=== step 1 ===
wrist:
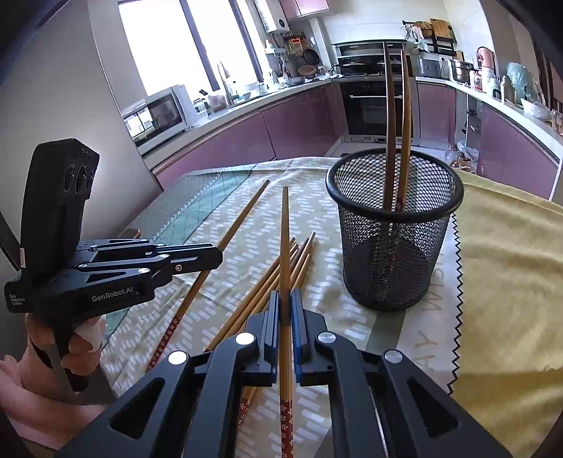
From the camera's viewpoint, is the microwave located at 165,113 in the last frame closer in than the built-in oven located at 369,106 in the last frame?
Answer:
Yep.
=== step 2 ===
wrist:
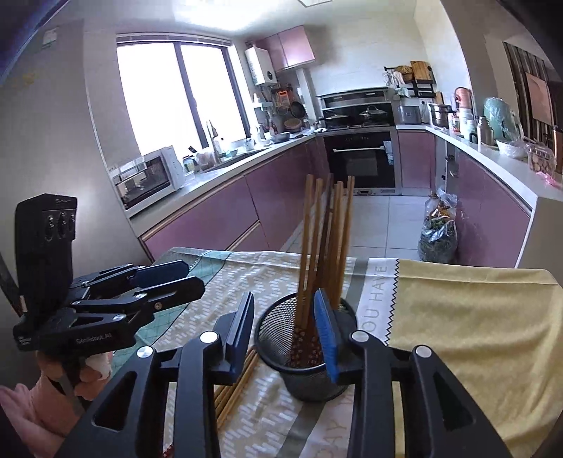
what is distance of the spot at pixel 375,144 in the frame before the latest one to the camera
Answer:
About 1991 mm.
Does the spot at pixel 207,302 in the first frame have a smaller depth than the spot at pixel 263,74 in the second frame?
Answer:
Yep.
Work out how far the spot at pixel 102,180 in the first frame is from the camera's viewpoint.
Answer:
About 418 mm.
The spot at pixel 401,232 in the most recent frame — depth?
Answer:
About 1563 mm.
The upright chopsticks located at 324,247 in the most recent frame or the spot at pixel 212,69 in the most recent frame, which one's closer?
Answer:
The upright chopsticks located at 324,247 in the most recent frame.
